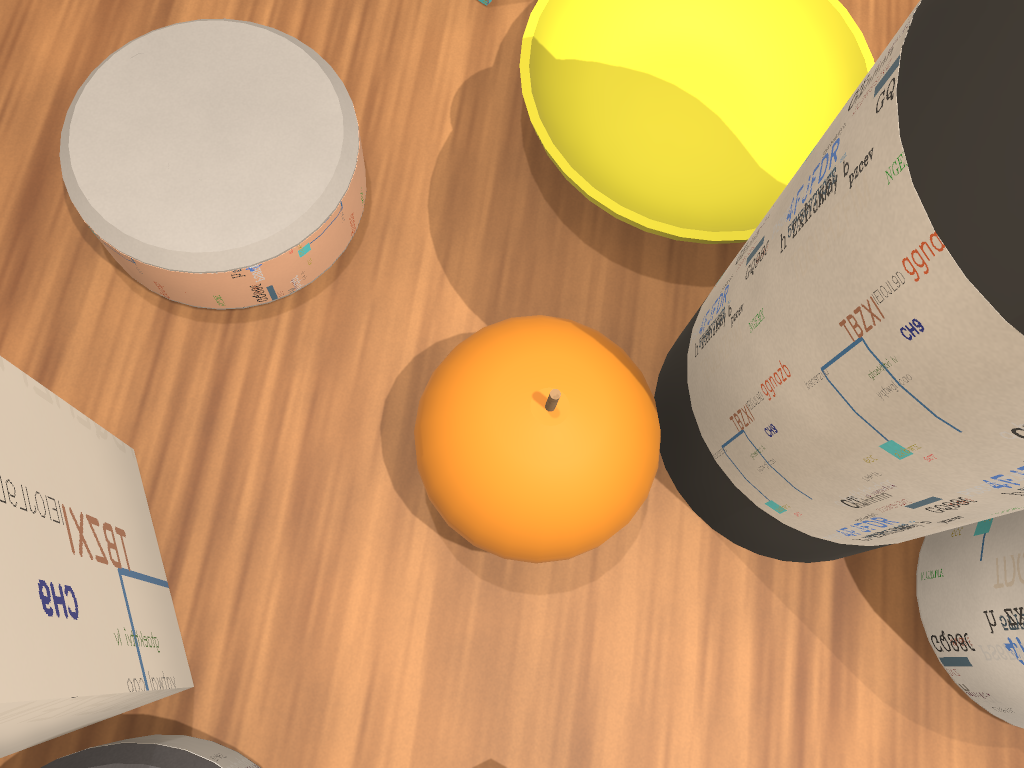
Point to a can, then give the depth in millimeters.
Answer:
(216,162), 251 millimeters

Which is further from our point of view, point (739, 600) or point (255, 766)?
point (739, 600)

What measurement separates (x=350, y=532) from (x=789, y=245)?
0.494ft

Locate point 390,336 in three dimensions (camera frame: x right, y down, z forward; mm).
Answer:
(-38, -15, 276)

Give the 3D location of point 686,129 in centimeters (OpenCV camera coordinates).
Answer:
(6.0, -8.7, 30.2)

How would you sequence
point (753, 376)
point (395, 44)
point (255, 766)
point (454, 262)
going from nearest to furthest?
1. point (753, 376)
2. point (255, 766)
3. point (454, 262)
4. point (395, 44)

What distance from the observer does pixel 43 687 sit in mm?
151

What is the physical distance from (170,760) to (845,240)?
0.18 m

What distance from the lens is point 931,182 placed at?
12.0cm

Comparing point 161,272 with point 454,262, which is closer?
point 161,272

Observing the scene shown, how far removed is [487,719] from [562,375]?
102mm

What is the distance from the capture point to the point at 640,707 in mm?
248

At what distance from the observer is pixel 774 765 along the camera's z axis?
0.807 feet

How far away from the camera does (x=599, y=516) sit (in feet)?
0.70

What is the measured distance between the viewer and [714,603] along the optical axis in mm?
258

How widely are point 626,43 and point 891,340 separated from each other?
0.20m

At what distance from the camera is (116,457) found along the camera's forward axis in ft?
0.78

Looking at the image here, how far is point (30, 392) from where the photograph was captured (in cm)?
19.0
